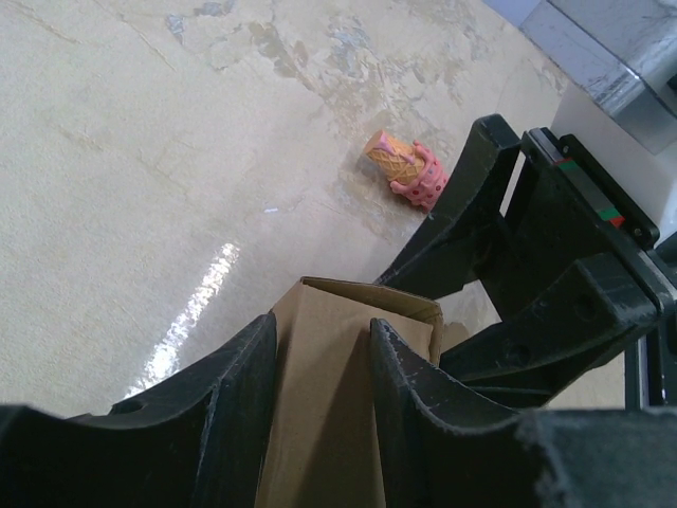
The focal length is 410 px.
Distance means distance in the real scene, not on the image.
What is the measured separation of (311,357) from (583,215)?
0.10 meters

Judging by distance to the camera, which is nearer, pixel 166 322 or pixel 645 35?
pixel 645 35

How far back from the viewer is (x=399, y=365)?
0.10m

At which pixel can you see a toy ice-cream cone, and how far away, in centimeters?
(405, 169), 29.3 centimeters

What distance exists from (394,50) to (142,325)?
33.2 cm

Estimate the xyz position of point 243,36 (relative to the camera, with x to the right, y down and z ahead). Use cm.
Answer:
(-7.9, -17.3, 32.0)

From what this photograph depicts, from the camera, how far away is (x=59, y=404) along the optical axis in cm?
18.6

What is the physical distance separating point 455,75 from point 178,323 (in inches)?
14.09

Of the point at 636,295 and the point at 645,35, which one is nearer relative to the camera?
the point at 645,35

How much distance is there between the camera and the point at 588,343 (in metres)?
0.12

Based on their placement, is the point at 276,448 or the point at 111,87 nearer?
the point at 276,448

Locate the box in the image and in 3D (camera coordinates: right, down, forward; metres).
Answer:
(317, 423), at (-0.009, 0.053, 0.130)

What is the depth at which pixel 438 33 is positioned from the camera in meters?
0.44

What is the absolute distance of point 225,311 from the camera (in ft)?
0.77

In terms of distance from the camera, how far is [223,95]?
290 millimetres

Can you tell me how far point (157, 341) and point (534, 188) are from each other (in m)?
0.19

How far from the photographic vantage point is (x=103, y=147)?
0.24 m

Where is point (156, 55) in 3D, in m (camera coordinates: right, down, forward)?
(-0.130, -0.139, 0.280)

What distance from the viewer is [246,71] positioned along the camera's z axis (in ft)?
1.01
